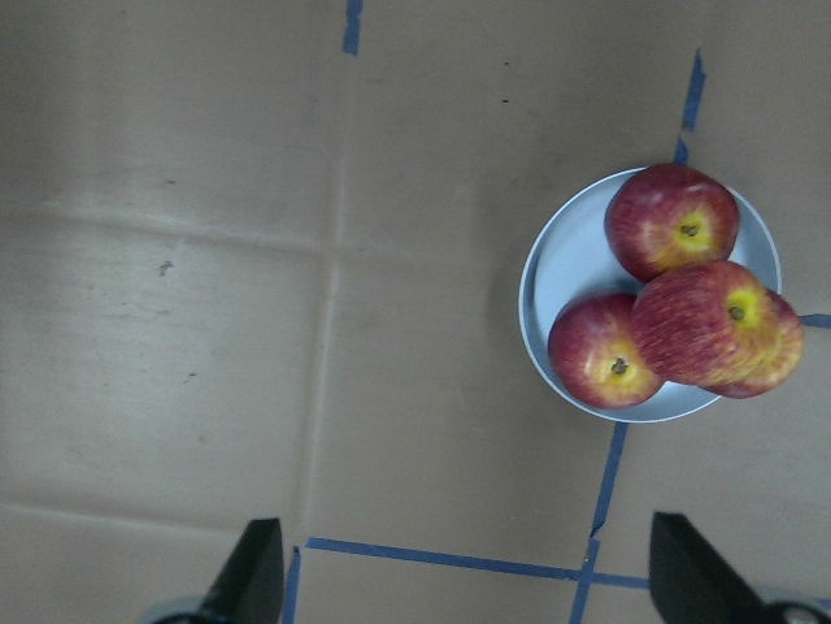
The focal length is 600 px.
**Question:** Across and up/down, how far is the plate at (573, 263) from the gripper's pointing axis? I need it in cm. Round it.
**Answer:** 10 cm right / 7 cm up

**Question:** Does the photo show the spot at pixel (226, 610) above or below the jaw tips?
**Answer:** below

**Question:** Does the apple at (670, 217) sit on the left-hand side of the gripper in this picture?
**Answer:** no

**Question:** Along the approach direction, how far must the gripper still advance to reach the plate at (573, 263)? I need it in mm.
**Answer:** about 275 mm

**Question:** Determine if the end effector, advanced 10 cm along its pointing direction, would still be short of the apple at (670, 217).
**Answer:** yes

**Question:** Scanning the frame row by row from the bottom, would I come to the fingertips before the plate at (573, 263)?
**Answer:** yes

